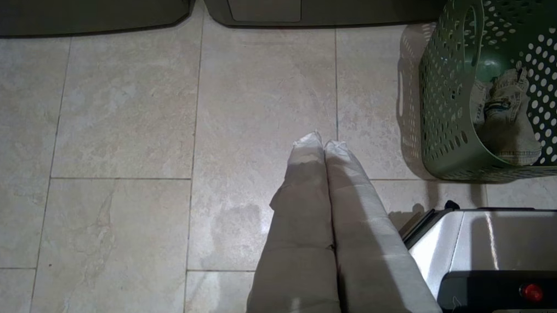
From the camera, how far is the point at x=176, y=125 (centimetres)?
89.2 cm

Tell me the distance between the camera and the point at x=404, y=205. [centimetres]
81.1 cm

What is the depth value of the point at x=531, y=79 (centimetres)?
76.3 cm

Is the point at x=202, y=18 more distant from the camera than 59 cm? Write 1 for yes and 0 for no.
1

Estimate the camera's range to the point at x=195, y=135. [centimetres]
88.4 cm

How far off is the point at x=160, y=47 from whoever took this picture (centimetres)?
93.5 cm

